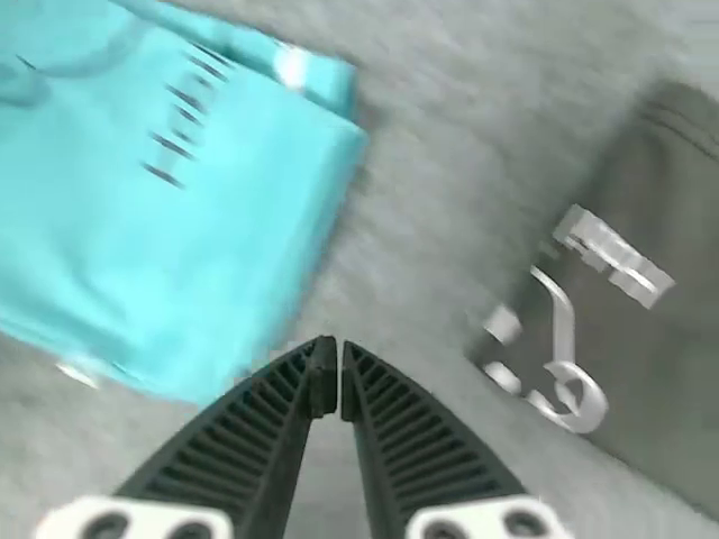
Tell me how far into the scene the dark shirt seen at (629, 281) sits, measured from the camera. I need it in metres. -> 0.245 metres
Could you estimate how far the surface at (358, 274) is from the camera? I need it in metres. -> 0.251 metres
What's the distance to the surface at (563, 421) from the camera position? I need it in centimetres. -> 24.6 centimetres
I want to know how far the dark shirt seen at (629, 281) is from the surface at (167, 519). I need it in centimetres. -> 23.3 centimetres
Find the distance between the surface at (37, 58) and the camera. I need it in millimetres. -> 212 millimetres
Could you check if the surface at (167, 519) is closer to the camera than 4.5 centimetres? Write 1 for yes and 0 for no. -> 0
